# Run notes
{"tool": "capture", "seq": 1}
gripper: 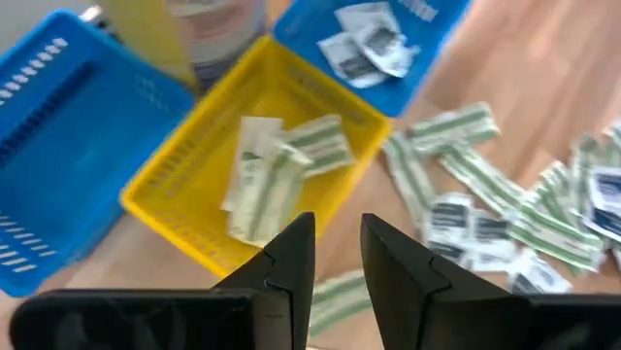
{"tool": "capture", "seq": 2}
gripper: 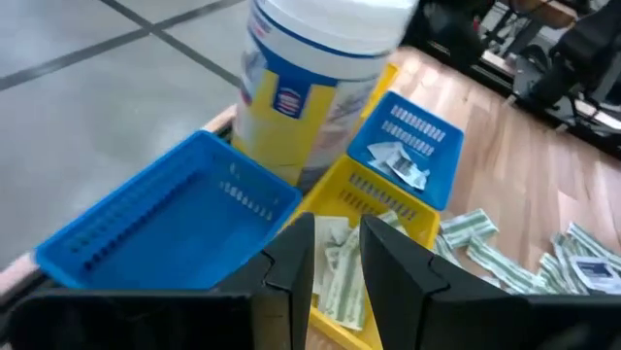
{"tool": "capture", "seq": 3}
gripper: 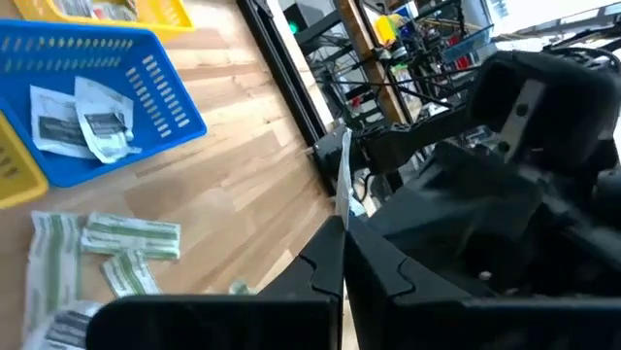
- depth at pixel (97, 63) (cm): 29.5
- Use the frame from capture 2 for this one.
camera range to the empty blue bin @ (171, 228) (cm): 27.3
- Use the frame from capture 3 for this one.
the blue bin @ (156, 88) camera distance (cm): 32.0
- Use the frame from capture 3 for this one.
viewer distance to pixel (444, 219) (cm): 14.7
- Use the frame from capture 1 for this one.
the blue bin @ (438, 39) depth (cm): 25.4
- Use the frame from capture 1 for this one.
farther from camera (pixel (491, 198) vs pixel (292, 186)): pixel (491, 198)
